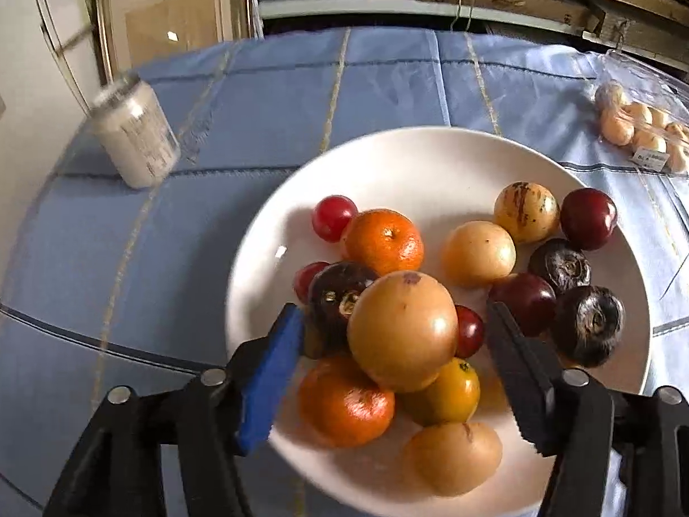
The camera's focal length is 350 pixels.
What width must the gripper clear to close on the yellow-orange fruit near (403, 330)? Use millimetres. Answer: 36 mm
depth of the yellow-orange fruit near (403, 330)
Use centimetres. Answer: 10.3 cm
